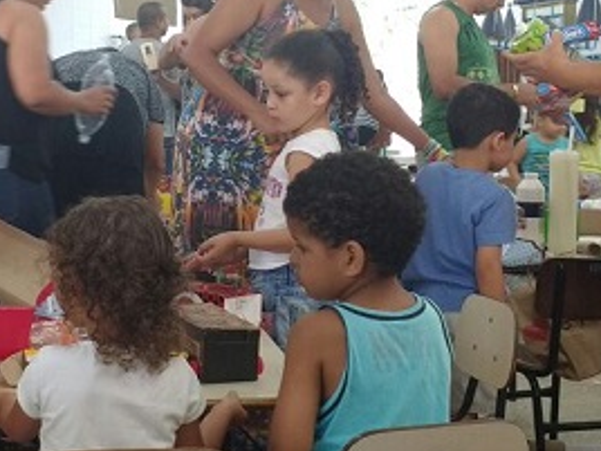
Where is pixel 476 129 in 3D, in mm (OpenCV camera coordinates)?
(533, -295, 3407)

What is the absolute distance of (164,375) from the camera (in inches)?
73.8

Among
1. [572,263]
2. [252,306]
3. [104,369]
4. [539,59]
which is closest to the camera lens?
[104,369]

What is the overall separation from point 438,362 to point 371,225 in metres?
0.28

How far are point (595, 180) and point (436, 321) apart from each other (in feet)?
13.4

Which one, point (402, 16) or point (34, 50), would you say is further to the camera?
point (402, 16)

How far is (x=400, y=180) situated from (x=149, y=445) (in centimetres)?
66

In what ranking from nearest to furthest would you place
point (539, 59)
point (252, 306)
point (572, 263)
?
point (252, 306), point (539, 59), point (572, 263)

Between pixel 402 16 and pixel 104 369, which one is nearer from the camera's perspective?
pixel 104 369

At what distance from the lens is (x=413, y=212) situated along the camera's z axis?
81.2 inches

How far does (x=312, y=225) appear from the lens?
2032 millimetres

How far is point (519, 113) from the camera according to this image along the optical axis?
353 cm

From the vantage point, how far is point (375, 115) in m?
3.30

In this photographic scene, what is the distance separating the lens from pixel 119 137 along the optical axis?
3.67 meters

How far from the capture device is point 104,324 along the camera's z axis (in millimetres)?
1839

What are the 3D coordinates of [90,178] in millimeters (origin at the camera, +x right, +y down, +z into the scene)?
(-704, -157, 3655)

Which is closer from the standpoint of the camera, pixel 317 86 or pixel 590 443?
pixel 317 86

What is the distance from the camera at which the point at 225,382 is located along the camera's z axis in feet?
7.01

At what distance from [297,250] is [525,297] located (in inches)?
72.9

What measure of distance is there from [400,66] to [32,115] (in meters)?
12.2

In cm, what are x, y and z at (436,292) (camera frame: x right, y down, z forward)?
(40, 20, 331)

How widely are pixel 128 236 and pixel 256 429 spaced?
1.63m

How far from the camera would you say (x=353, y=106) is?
2.88 meters
